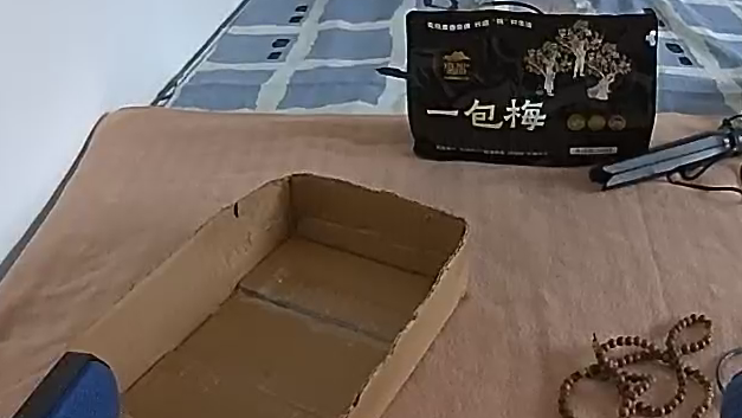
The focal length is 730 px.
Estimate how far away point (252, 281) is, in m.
0.553
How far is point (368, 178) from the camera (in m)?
0.696
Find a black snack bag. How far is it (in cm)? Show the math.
Pixel: (504, 85)
Edges: (408, 81), (655, 88)
Size in pixels = sqrt((655 - 408)**2 + (88 - 81)**2) = 247 px
Physical size ~ 23.6 cm
Distance = focal length * physical size / size in pixels = 730 * 23.6 / 247 = 69.7 cm
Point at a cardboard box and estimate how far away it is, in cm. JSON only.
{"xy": [262, 352], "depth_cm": 48.8}
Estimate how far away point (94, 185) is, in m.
0.677
